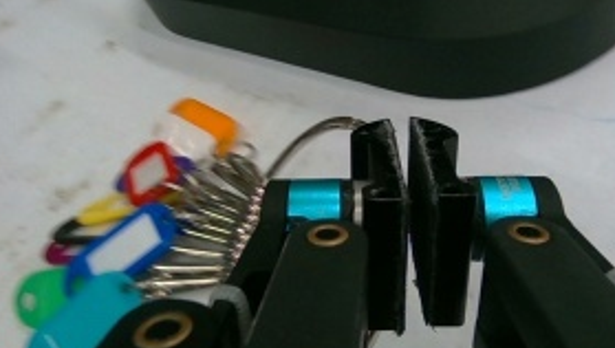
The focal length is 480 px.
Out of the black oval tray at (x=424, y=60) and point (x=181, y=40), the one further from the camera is point (x=181, y=40).
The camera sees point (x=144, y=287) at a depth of 7.1 inches.
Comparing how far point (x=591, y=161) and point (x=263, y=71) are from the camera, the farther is point (x=263, y=71).
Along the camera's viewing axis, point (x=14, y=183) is 10.0 inches out.
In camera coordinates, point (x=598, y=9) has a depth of 6.1 inches.
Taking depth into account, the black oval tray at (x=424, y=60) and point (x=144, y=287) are 5.2 inches apart.
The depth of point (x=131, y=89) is 10.7 inches.
